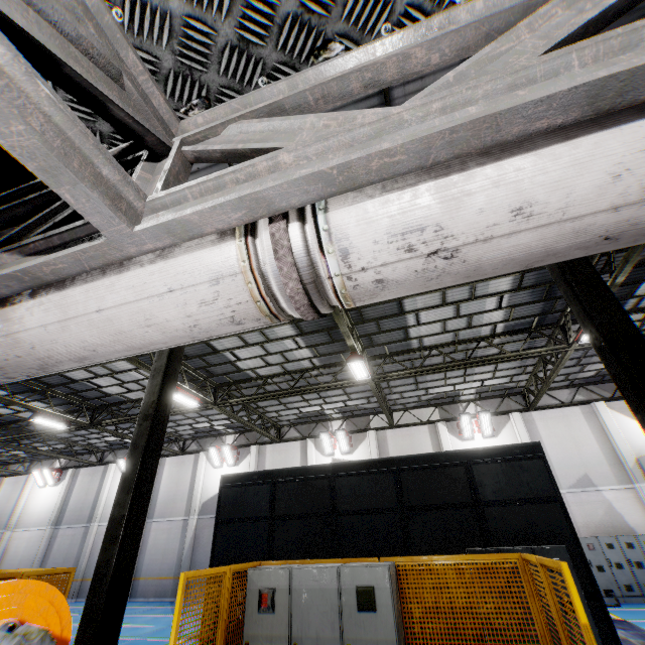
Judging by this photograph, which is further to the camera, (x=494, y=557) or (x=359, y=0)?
(x=494, y=557)

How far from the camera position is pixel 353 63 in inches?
53.3

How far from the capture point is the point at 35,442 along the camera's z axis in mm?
21281

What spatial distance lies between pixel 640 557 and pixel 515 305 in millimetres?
12258

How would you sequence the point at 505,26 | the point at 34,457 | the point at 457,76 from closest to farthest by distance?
the point at 457,76 → the point at 505,26 → the point at 34,457

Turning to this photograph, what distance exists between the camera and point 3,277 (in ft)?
4.15

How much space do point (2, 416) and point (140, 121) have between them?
25.4 m

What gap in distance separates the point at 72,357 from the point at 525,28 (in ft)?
7.10

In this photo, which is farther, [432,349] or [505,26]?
[432,349]

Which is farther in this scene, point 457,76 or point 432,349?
point 432,349

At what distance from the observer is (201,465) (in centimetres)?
2212

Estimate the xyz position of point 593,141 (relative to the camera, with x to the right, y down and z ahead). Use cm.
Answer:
(75, -50, 89)

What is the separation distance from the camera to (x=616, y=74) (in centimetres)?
78

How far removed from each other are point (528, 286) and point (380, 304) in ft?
15.9

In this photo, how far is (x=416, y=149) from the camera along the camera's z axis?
910 mm

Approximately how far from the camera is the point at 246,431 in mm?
22625

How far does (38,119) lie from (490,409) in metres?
21.3

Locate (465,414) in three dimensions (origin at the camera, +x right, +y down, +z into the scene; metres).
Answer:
(7.84, 5.07, 17.72)

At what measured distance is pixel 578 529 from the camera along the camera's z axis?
14812 millimetres

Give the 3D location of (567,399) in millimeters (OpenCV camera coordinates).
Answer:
(13471, 4232, 17703)

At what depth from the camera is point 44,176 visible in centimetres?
93

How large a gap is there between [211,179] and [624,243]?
1.38m

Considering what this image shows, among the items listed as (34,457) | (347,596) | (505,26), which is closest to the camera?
(505,26)
